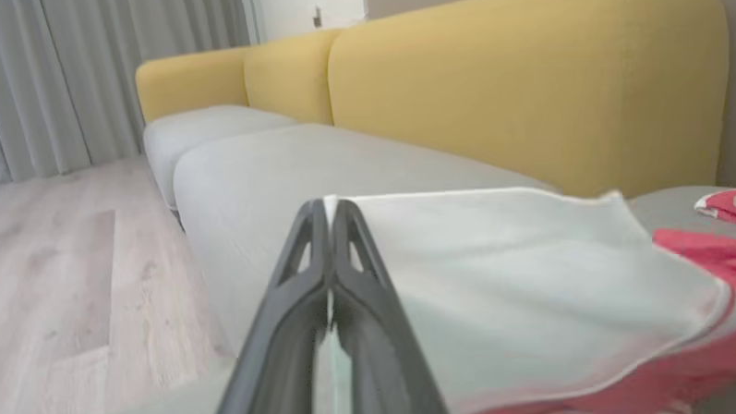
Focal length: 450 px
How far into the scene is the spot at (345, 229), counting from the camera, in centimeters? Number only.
9
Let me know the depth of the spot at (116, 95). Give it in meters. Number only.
3.04
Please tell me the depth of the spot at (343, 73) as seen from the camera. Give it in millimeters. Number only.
1506
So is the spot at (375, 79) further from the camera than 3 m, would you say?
no
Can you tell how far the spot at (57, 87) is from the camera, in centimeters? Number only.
284
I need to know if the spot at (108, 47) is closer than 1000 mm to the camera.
no
